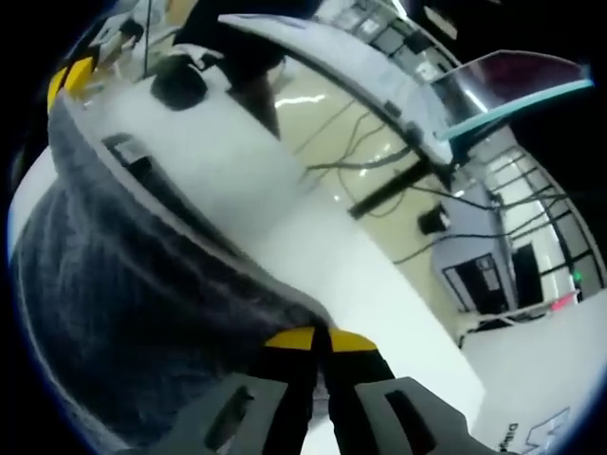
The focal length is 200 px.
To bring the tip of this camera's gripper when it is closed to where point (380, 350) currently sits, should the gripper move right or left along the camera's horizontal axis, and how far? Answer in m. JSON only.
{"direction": "right", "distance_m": 0.062}

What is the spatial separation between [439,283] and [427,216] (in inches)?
27.60

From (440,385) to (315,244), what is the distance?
34.4cm

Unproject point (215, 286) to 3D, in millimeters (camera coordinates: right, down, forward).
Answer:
(-68, 34, 120)

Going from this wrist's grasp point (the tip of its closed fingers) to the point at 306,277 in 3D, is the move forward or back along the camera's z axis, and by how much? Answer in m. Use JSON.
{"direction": "forward", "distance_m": 0.054}

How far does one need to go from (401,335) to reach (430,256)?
187.4cm

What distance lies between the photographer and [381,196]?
40.0cm

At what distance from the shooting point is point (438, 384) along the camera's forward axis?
0.758ft

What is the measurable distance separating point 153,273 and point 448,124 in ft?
0.84

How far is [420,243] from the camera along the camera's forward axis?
5.818ft

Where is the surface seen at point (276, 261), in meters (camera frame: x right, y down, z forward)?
(-0.035, 0.021, 0.171)

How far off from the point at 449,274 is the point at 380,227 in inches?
33.93

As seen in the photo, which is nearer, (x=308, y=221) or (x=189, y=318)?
(x=189, y=318)

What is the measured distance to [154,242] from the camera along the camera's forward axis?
109mm

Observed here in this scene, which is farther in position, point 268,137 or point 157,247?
point 268,137

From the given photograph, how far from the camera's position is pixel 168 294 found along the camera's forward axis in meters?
0.11

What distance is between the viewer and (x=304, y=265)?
185 mm

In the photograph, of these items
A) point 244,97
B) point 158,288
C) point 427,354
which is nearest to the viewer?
point 158,288

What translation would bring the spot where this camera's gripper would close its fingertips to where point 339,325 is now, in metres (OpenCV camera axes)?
(0.010, 0.031, 0.053)

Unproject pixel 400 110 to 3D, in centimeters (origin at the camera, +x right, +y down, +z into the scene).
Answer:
(6.5, -9.7, 12.3)

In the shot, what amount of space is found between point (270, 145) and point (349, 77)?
0.406 feet

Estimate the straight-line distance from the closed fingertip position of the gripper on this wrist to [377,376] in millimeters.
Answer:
68

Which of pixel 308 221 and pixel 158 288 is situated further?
pixel 308 221

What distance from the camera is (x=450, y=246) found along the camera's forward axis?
62.67 inches

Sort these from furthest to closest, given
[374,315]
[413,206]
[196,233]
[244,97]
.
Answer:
1. [413,206]
2. [244,97]
3. [374,315]
4. [196,233]

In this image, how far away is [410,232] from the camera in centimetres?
173.1

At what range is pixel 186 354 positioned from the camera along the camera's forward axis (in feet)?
0.33
